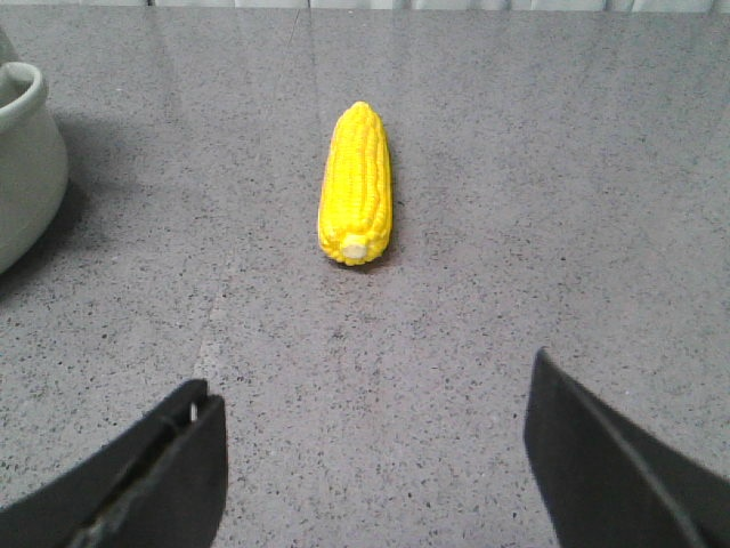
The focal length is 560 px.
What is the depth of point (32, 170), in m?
0.368
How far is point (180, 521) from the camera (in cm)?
9.3
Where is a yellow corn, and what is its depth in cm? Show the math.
Pixel: (356, 204)
Edge pixels: (323, 183), (390, 183)
Apparent span = 390 − 323 = 67 px
Actual span ≈ 4.8 cm
Depth = focal length × actual span / apparent span = 560 × 4.8 / 67 = 40.1 cm
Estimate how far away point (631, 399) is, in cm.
32.1
